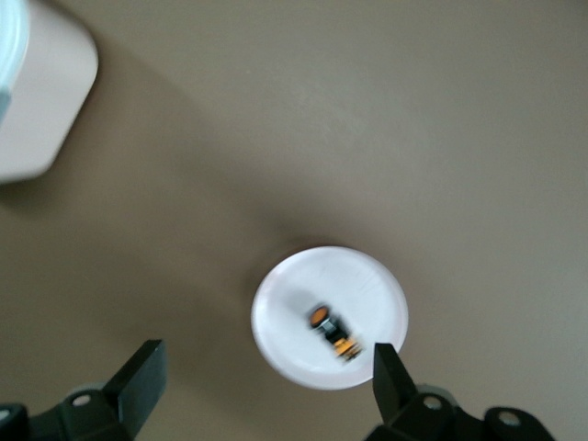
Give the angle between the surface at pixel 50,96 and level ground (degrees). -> 78°
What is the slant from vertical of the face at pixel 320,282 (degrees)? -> 88°
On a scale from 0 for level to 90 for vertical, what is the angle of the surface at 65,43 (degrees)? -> 78°
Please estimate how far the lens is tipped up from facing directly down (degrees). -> 11°
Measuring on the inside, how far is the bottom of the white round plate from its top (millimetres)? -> 14 millimeters
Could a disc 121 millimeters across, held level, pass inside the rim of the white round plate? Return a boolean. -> true
